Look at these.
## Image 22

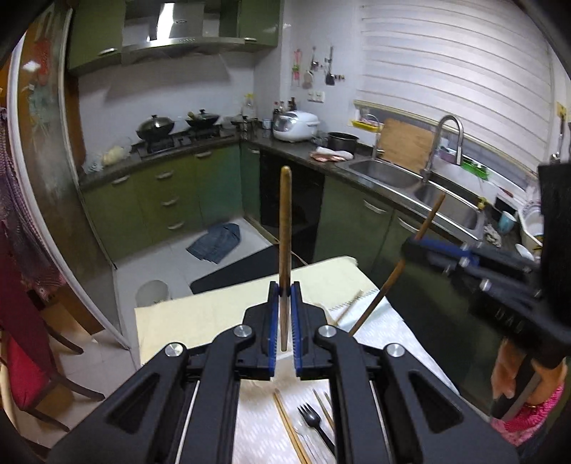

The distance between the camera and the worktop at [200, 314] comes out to forty-six centimetres.
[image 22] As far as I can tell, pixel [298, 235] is one hundred forty-four centimetres from the camera.
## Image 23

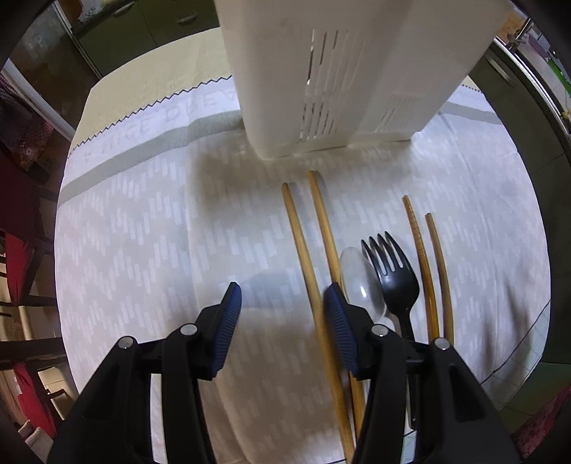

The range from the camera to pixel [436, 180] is fourteen centimetres.
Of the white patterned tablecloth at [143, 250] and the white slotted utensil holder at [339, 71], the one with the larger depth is the white patterned tablecloth.
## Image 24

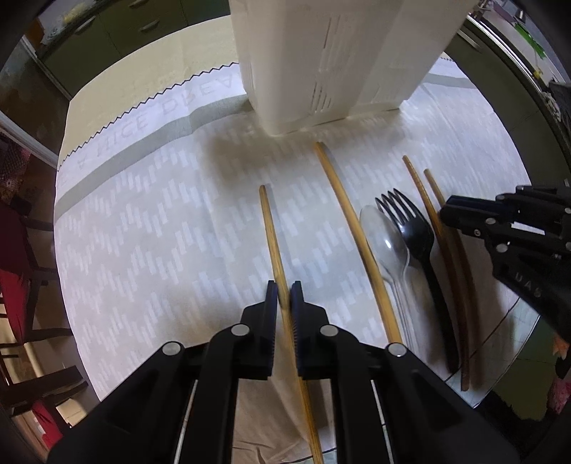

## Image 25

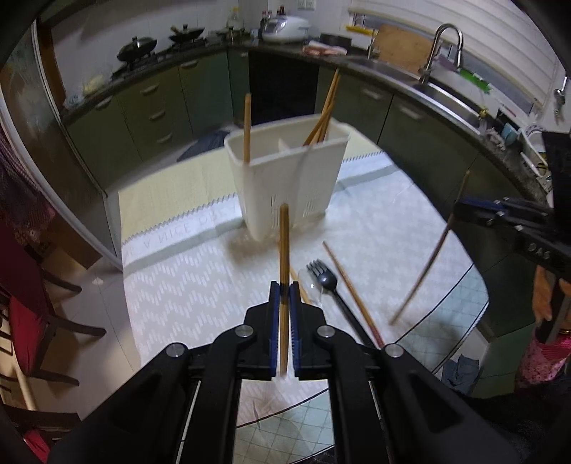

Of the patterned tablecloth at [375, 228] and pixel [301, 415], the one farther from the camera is the patterned tablecloth at [375, 228].
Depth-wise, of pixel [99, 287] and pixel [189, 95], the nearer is pixel [99, 287].
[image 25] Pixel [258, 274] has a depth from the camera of thirty-one centimetres.
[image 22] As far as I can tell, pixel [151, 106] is one hundred thirty-eight centimetres from the camera.
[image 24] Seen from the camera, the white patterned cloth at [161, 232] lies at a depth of thirteen centimetres.
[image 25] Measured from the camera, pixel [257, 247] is thirty-three centimetres away.
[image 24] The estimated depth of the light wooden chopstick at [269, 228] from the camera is thirteen centimetres.
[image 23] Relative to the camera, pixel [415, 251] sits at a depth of thirteen centimetres.
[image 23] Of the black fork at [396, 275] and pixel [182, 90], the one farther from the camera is pixel [182, 90].
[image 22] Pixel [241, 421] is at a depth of twenty-eight centimetres.
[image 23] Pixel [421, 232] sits thirteen centimetres from the camera.
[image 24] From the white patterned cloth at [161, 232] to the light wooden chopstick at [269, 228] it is seven centimetres.
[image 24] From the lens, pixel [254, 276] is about thirteen centimetres away.
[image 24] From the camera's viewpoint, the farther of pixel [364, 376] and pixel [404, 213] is pixel [404, 213].
